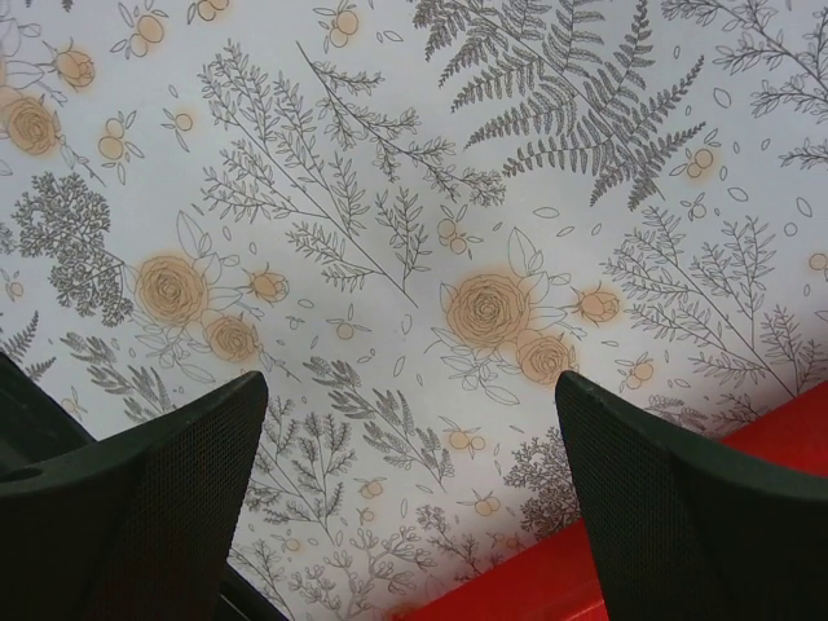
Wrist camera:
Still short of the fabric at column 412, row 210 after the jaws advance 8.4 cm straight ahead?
yes

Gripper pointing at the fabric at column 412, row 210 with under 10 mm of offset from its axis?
no

